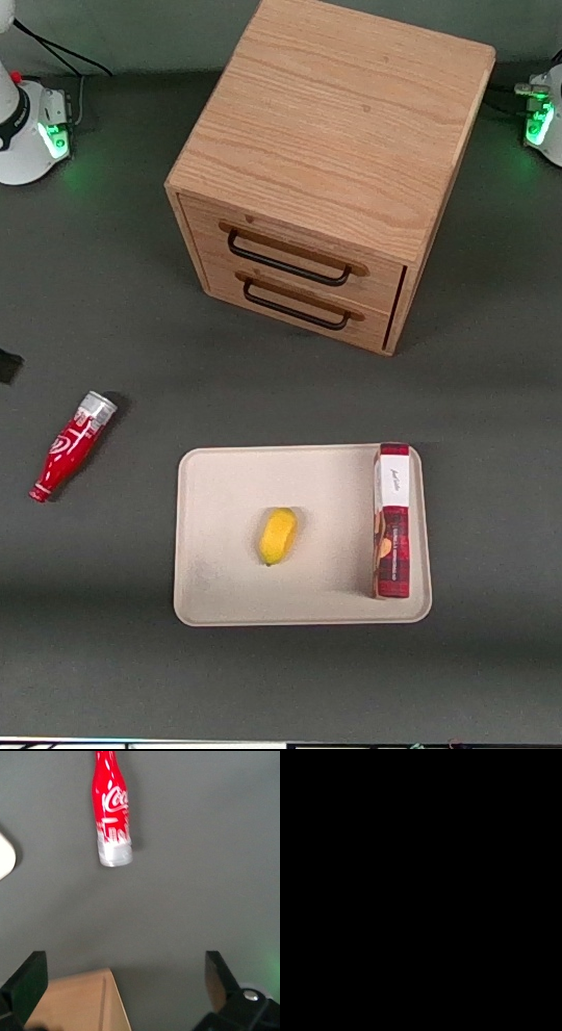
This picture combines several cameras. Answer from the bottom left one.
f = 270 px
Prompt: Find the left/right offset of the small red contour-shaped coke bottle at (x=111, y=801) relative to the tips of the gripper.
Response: left 3.1 centimetres

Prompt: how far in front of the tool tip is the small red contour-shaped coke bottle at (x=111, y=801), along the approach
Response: about 23.1 centimetres

